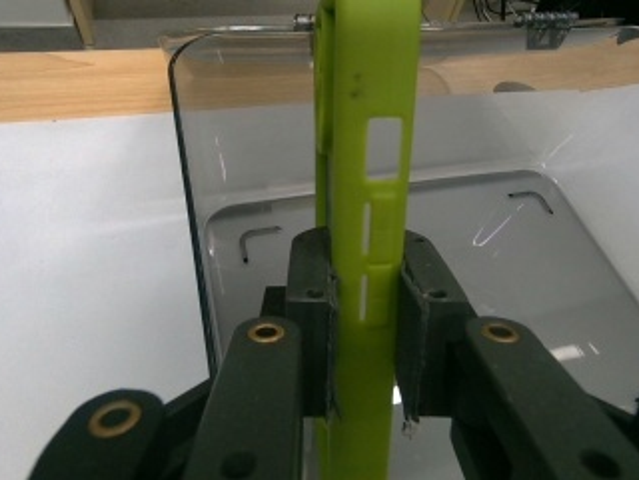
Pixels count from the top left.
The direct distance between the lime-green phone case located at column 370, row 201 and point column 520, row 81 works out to 177 mm.
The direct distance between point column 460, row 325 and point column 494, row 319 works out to 6 mm.
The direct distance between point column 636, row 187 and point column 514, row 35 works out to 169 mm.
